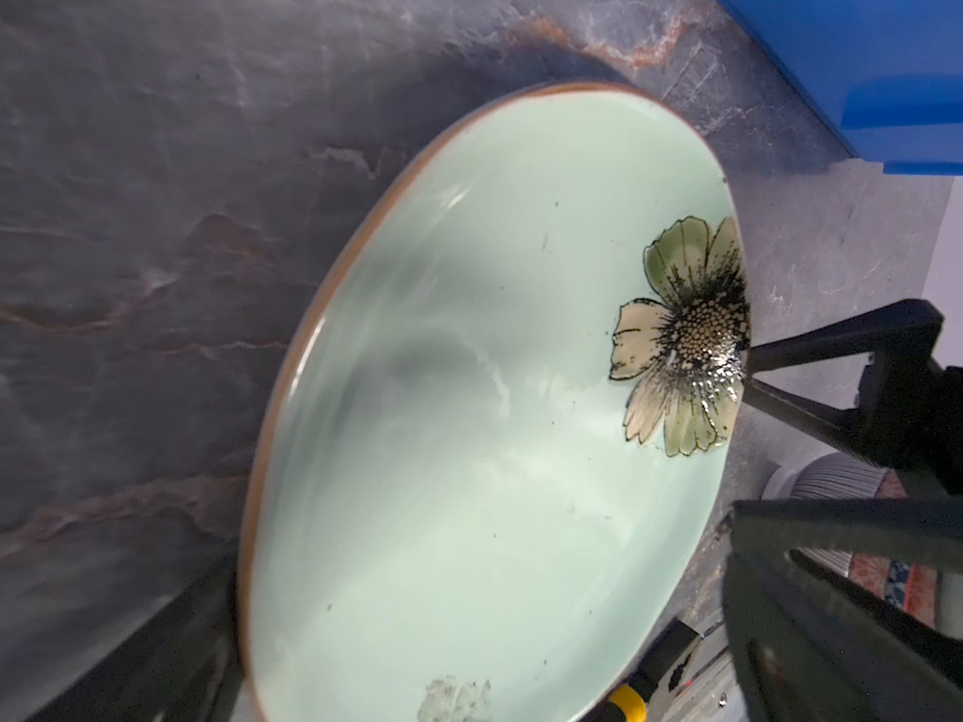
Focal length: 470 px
How far must the jaws travel forward to reach the level of the pale green flower plate near (454, 445)? Use a full sentence. -> The along-axis distance from the fingertips to the pale green flower plate near (454, 445) works out to 4.0 cm.
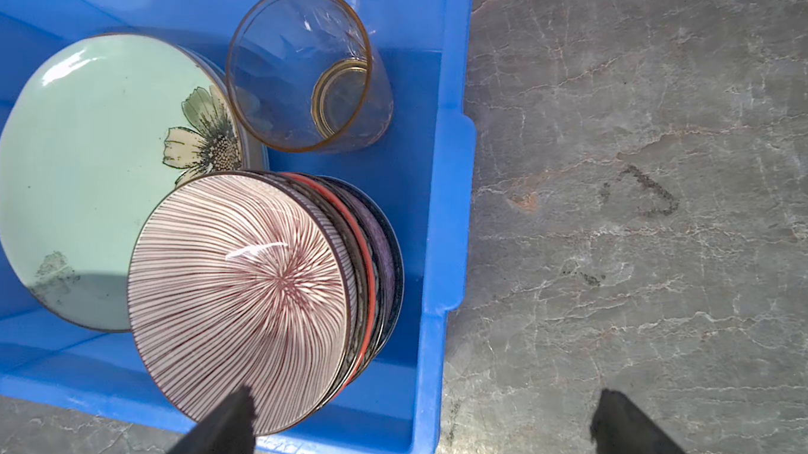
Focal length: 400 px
How far must the jaws travel forward to reach the level of the plate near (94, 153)? Use a full sentence. -> The along-axis distance from the fingertips to the plate works out to 22.1 cm.
